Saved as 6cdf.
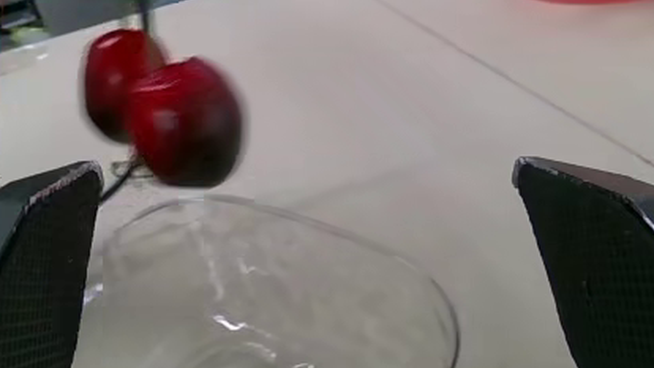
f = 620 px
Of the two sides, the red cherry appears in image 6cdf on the left.
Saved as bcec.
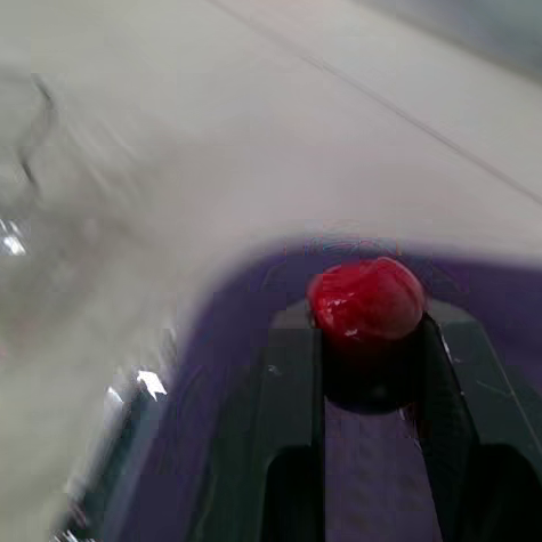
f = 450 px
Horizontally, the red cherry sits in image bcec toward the right.
